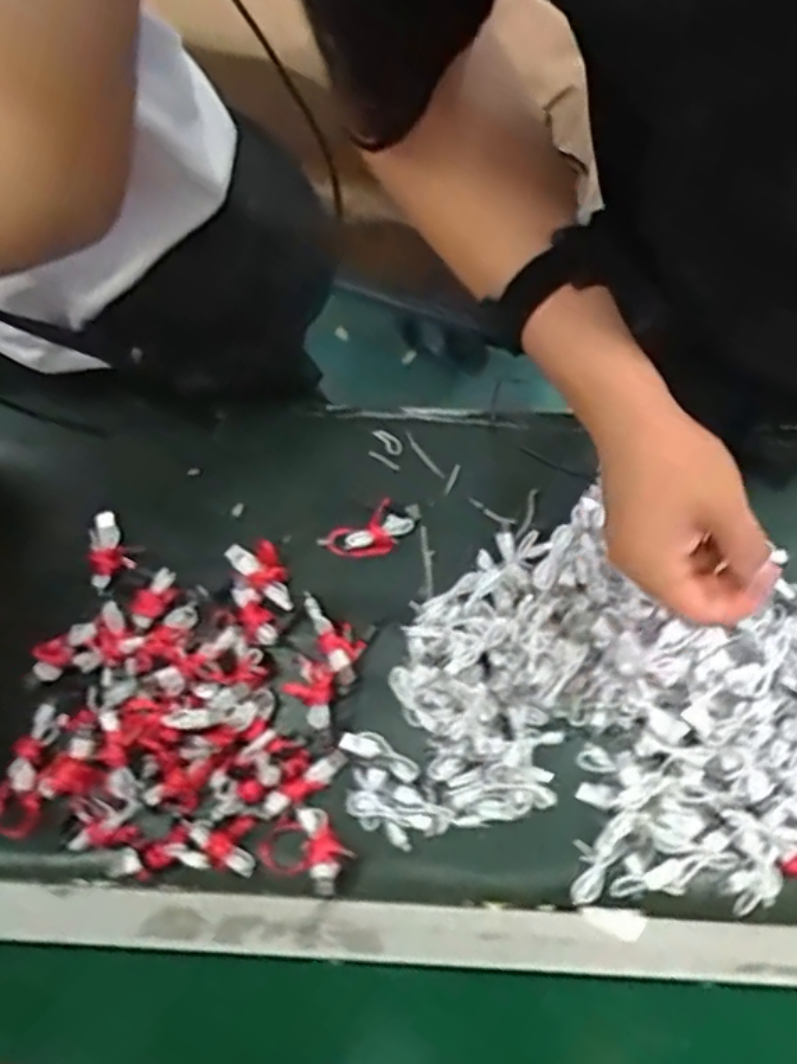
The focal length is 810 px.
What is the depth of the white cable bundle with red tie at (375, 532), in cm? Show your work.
Edge pixels: (335, 555), (414, 508)
True span ≈ 7.7 cm
Span in the image = √((414 - 335)² + (555 - 508)²) = 92 px
Depth = focal length × true span / span in the image = 810 × 7.7 / 92 = 67.8 cm
